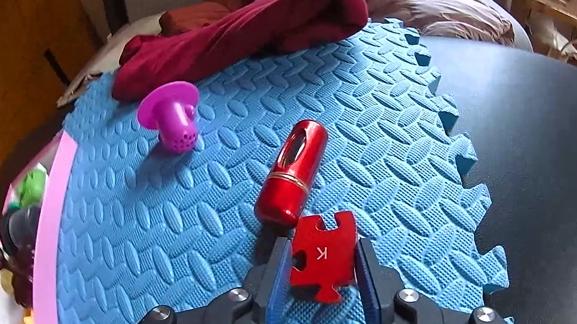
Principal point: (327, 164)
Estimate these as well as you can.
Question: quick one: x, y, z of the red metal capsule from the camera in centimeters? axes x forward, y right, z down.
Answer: (14.6, -1.7, -0.2)

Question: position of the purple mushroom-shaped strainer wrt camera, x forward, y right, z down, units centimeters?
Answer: (17.2, -11.3, -4.2)

